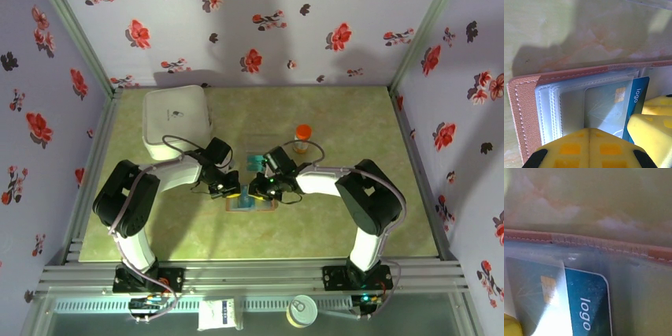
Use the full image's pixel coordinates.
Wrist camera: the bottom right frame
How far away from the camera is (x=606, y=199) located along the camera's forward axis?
0.272ft

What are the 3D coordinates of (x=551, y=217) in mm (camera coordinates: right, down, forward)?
(-14, -13, 102)

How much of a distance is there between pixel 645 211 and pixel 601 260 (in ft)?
0.071

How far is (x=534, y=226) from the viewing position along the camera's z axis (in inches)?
4.35

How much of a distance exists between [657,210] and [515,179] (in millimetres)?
64

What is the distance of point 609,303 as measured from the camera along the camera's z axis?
88mm

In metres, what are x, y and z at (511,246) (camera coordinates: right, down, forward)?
(-0.034, -0.002, 0.119)

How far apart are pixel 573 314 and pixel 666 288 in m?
0.038

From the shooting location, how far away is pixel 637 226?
0.258 ft

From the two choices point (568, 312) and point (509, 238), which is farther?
point (509, 238)

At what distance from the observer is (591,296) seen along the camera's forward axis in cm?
9.2

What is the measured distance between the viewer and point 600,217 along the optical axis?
8.7 cm

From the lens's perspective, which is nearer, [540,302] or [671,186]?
[671,186]

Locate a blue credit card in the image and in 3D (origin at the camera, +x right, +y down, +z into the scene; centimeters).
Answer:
(589, 310), at (0.1, 2.1, 9.4)

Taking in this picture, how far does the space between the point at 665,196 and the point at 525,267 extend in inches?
2.63

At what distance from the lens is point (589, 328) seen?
0.096 m

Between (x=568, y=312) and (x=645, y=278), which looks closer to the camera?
(x=645, y=278)

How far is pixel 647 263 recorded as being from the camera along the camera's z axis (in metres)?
0.079
